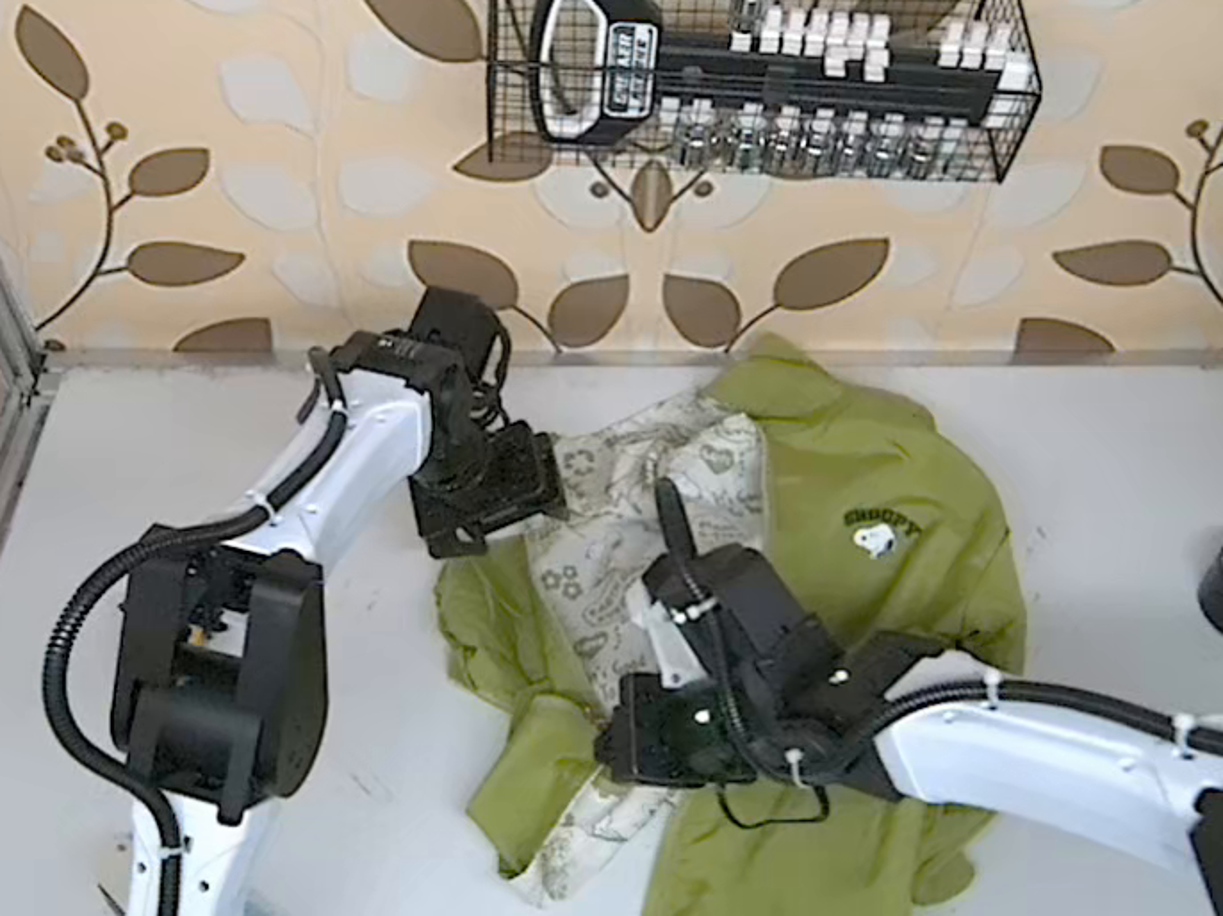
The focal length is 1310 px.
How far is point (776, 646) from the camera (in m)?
0.71
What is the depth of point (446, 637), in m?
1.03
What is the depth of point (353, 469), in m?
0.71
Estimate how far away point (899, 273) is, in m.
1.19
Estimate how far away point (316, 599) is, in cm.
64.7
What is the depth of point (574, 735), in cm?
89.8
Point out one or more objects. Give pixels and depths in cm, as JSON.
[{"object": "black socket set rail", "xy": [763, 88], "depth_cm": 85.8}]
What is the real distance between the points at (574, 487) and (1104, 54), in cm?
54.1
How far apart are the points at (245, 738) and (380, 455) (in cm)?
18.6
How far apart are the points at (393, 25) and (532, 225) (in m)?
0.21
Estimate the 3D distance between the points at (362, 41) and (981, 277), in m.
0.58
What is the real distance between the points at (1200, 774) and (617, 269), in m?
0.77
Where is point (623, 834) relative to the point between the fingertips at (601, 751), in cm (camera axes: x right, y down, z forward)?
1.6, 6.4, 2.4
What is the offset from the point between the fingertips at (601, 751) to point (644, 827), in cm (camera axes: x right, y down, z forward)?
3.1, 6.1, 3.5
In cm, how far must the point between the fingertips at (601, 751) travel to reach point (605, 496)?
26.4
